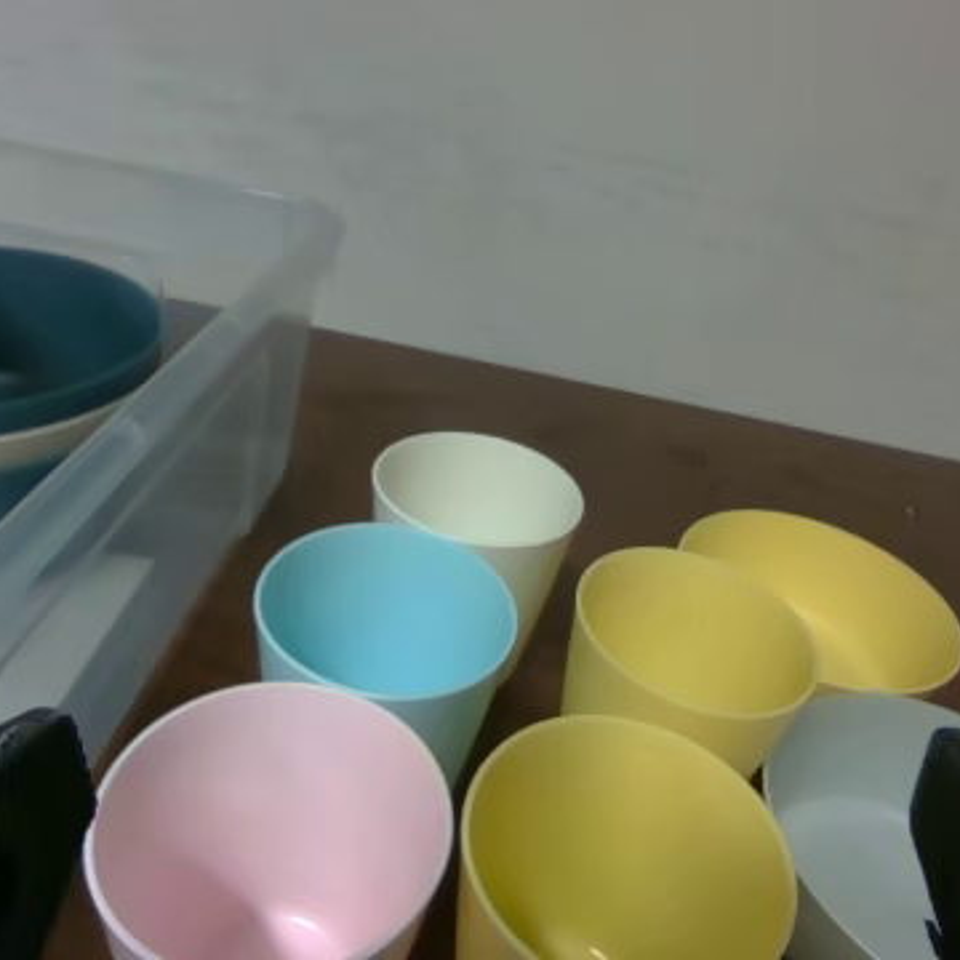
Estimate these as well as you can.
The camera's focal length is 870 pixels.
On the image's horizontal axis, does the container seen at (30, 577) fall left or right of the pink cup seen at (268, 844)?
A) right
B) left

B) left

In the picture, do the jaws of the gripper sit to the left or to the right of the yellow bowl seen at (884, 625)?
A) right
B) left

B) left

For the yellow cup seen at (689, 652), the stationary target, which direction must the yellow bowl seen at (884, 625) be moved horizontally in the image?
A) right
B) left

B) left

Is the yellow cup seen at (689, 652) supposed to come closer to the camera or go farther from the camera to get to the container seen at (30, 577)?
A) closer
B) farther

A) closer

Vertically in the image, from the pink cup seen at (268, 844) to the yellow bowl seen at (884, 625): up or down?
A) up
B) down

A) up

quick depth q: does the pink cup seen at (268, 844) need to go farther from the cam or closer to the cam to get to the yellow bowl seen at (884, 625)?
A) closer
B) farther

B) farther

